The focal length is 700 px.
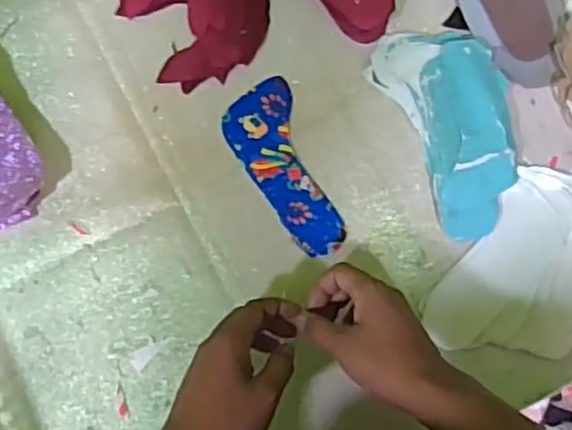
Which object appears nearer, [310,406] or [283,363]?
[283,363]

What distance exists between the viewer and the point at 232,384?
526mm

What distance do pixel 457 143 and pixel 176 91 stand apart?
28.0 centimetres

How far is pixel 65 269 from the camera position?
0.684 metres

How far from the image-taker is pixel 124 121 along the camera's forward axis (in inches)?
27.54

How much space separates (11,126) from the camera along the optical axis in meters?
0.663

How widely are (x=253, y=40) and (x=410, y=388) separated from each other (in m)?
0.371

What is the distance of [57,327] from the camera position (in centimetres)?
67.9

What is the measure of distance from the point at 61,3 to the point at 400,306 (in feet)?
1.497

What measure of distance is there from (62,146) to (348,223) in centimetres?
29.3

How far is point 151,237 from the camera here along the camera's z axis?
0.690 metres

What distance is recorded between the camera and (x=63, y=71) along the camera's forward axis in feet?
2.308

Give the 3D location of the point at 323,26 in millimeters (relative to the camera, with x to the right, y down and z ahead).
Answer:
(38, -191, 701)

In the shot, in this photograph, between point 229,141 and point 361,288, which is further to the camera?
point 229,141

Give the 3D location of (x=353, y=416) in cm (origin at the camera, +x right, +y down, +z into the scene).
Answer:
(6.3, 18.6, 67.1)

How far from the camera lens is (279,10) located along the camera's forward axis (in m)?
0.706

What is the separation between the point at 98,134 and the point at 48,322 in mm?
187

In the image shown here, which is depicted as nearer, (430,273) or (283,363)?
(283,363)

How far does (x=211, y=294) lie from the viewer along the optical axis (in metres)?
0.691

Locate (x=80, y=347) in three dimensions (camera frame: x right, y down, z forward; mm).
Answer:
(-196, 125, 679)

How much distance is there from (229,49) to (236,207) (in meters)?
0.157
